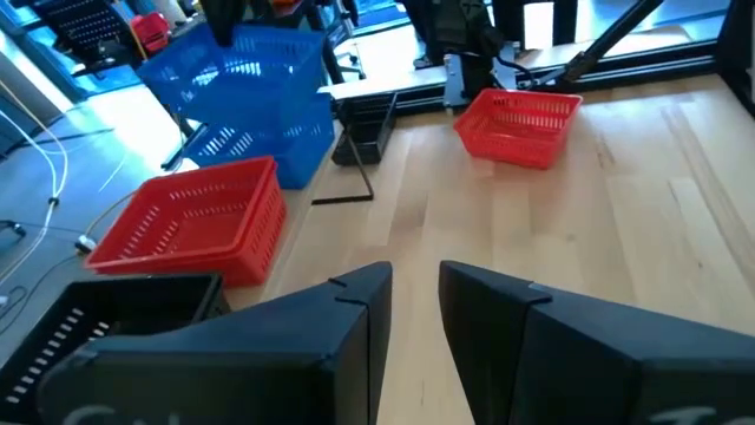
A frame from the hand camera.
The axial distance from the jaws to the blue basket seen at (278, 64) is thirty-eight centimetres.
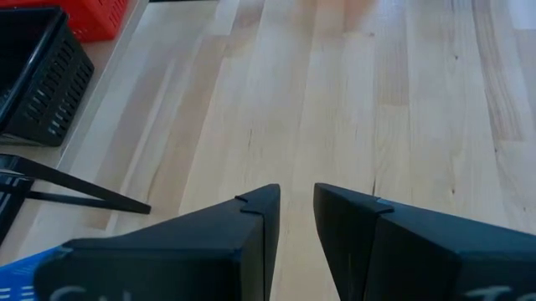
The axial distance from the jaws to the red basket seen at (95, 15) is eighteen centimetres.
